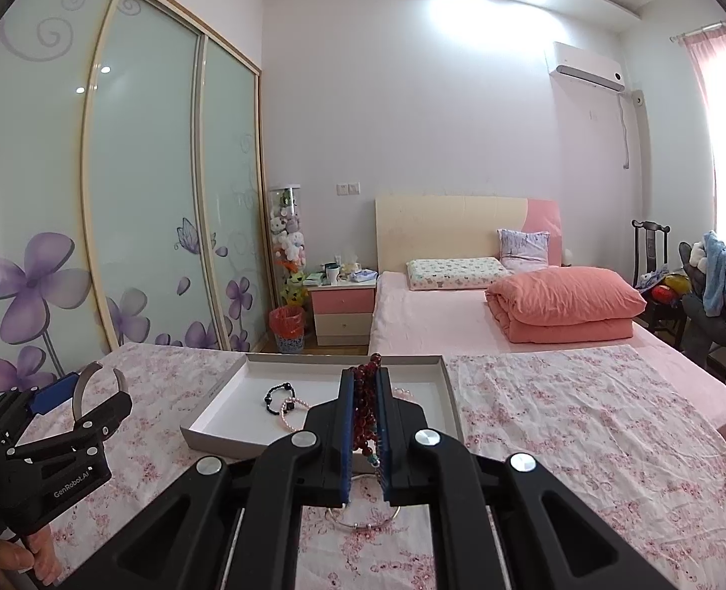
Checking the point at <269, 373> against the point at <609, 153>, the one with less depth is the point at <269, 373>.
The camera sees the point at <373, 289> at a depth of 2.05 m.
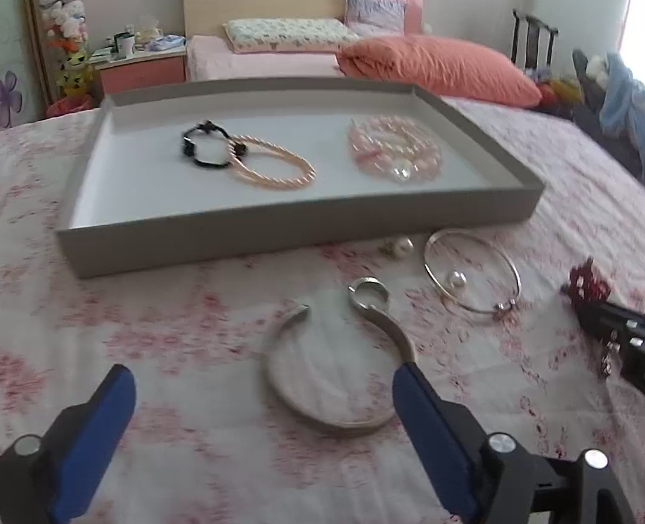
Checking the point at <308, 124> against the point at <252, 316>, the one with less depth is the point at <252, 316>.
The camera sees the point at <467, 21> at a depth of 2.20 m.
